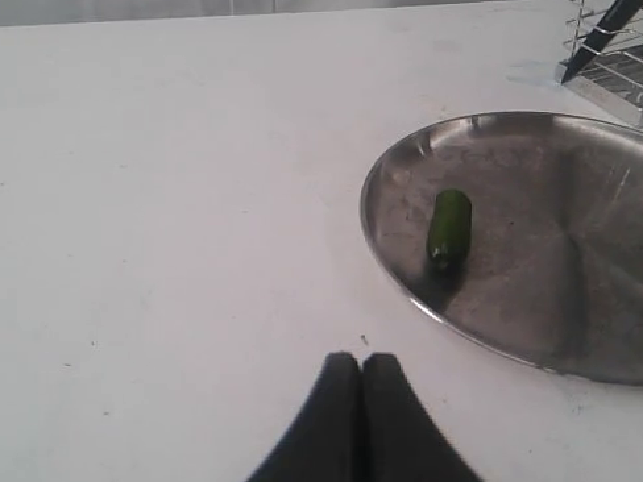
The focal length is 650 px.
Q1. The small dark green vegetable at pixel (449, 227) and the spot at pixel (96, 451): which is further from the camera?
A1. That would be the small dark green vegetable at pixel (449, 227).

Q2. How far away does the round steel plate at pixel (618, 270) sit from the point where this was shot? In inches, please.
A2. Depth: 14.3 in.

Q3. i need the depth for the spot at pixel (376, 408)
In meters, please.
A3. 0.094 m from the camera.

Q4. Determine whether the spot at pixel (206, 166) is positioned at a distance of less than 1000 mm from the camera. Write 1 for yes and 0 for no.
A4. 1

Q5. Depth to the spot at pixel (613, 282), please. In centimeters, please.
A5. Somewhere near 35.4 cm.

